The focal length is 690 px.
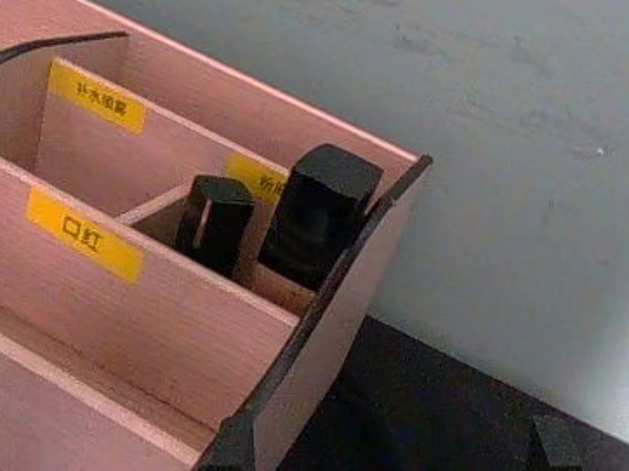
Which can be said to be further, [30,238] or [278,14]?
[278,14]

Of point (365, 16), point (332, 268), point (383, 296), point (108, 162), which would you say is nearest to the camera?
point (332, 268)

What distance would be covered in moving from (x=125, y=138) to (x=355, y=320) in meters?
0.133

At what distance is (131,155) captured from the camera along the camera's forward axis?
30.4cm

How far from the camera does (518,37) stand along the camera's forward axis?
0.362 m

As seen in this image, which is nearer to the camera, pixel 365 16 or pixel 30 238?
pixel 30 238

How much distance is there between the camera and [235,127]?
1.114 feet

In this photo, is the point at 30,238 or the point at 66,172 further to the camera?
the point at 66,172

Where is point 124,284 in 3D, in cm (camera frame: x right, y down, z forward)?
(-6.7, 1.7, 24.9)

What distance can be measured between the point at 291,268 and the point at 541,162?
0.661ft

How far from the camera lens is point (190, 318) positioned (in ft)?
0.797

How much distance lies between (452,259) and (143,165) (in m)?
0.207

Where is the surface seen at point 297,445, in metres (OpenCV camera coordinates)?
(-0.007, 0.099, 0.325)

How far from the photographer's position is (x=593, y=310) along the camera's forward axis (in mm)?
405

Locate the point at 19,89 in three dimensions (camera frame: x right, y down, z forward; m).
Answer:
(-0.124, -0.062, 0.294)

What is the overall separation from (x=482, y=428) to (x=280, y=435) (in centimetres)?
15.0

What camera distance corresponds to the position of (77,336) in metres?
0.268

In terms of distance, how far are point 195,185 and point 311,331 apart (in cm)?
7.5

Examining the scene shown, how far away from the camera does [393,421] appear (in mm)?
358

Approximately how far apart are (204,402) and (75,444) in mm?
61

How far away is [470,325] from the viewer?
1.433ft

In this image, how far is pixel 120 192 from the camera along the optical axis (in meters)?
0.312

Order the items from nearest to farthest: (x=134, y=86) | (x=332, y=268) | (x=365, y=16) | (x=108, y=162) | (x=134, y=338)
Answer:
(x=332, y=268) < (x=134, y=338) < (x=108, y=162) < (x=134, y=86) < (x=365, y=16)
